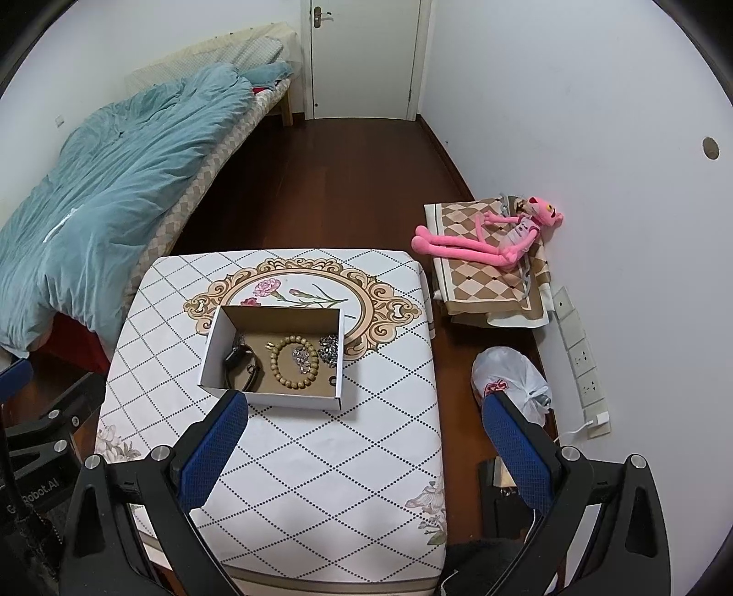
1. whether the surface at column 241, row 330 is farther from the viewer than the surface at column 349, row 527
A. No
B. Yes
B.
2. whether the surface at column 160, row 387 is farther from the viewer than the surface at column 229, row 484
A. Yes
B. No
A.
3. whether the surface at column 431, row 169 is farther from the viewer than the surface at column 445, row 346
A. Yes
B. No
A.
